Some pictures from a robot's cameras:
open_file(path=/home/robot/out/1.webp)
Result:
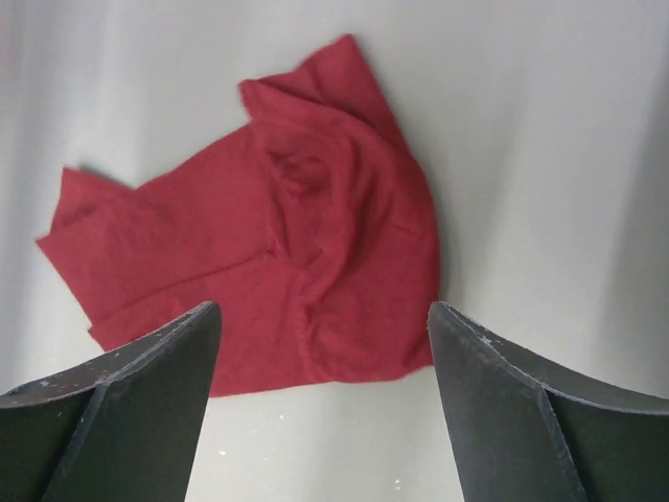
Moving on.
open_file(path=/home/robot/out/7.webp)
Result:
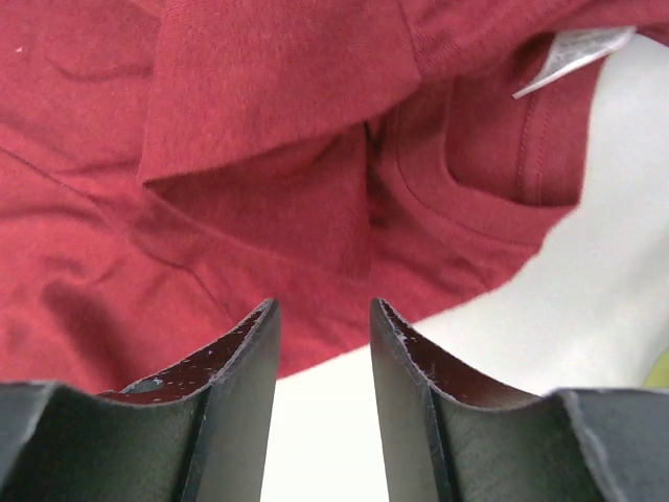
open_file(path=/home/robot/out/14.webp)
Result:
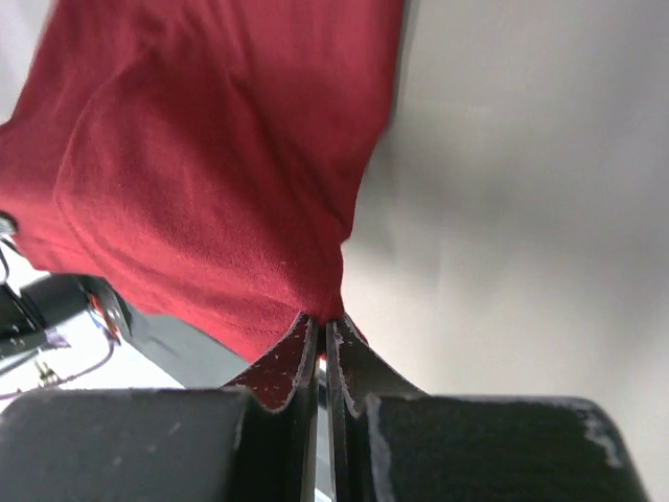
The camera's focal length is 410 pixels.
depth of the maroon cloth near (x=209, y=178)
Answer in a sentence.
It's 15.7 cm away.
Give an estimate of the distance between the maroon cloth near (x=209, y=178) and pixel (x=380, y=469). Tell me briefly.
Estimated: 14.4 cm.
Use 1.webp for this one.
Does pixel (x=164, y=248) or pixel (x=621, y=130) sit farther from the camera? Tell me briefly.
pixel (x=164, y=248)
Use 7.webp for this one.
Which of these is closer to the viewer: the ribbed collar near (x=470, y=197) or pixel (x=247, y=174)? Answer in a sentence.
Pretty sure it's pixel (x=247, y=174).
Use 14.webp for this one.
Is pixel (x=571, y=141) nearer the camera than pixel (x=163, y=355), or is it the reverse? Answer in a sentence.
It's pixel (x=571, y=141).
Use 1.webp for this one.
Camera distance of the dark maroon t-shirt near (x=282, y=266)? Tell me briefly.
Maybe 34.7 cm.
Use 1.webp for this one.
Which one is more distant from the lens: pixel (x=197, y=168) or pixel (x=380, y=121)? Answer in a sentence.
My answer is pixel (x=197, y=168).
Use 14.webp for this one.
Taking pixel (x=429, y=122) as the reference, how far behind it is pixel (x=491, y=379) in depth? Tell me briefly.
3.9 cm farther.
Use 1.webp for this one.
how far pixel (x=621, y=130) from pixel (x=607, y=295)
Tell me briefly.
Roughly 10.3 cm.
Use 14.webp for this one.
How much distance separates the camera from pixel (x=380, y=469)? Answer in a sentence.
The camera is 3.1 cm from pixel (x=380, y=469).
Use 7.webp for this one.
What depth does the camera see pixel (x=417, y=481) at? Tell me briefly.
Looks like 7.0 cm.
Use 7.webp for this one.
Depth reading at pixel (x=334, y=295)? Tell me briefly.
Around 19.4 cm.
